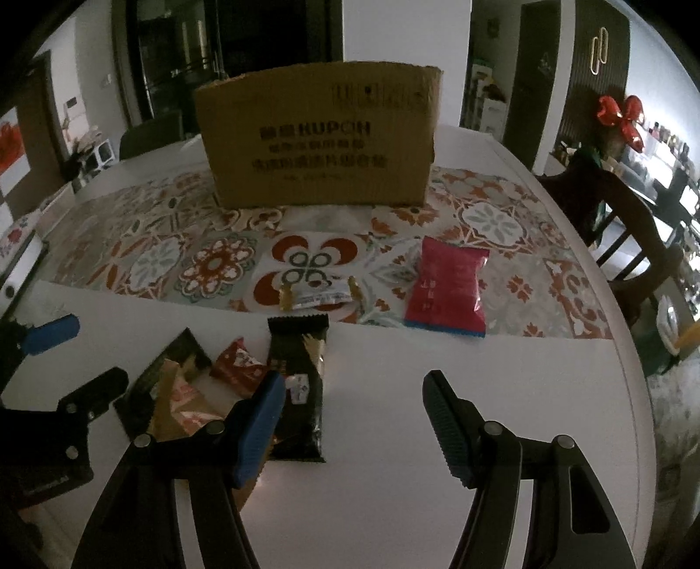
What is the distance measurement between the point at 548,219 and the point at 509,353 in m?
0.229

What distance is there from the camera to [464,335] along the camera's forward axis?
0.173 metres

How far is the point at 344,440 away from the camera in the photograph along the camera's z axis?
133 mm

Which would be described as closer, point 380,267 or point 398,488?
point 398,488

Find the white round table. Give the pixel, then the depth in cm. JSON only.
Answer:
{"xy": [386, 409], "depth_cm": 14.4}

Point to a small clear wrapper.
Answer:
[315,296]

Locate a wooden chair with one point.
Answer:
(617, 212)

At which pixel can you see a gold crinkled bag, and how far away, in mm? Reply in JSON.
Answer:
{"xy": [175, 403], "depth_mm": 110}

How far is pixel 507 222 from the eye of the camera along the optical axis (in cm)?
26.0

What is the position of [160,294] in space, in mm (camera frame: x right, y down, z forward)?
(-177, -6, 201)

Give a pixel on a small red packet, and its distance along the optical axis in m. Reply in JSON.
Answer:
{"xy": [239, 366], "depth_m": 0.135}

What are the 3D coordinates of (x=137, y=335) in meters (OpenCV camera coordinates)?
(-0.183, 0.029, 0.173)

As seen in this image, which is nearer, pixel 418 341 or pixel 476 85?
pixel 418 341

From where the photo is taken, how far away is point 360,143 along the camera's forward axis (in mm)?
213

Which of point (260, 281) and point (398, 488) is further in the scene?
point (260, 281)

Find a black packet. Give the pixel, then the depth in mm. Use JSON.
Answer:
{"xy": [298, 385], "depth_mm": 143}

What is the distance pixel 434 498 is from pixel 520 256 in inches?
8.70

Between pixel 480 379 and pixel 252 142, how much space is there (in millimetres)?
272

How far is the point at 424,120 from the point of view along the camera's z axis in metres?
0.190

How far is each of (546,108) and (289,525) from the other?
2948 millimetres

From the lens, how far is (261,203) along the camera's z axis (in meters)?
0.268

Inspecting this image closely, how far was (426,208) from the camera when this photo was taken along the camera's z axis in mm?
270

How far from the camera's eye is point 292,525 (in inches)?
4.01
